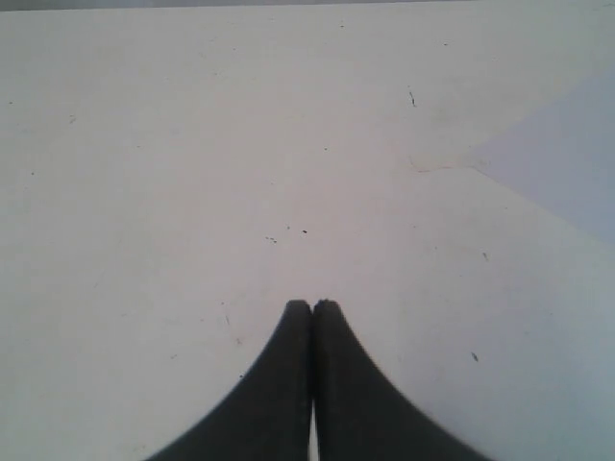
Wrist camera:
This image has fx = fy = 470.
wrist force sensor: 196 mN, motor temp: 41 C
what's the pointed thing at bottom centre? the gripper's closed fingers
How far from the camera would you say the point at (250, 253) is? 32.0 cm
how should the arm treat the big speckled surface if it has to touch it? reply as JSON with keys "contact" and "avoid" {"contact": "light touch, low force", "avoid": "dragging the fingertips across it"}
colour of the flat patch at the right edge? pale bluish grey
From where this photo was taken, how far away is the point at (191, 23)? 61.7 cm
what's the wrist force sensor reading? The wrist force sensor reads 196 mN.
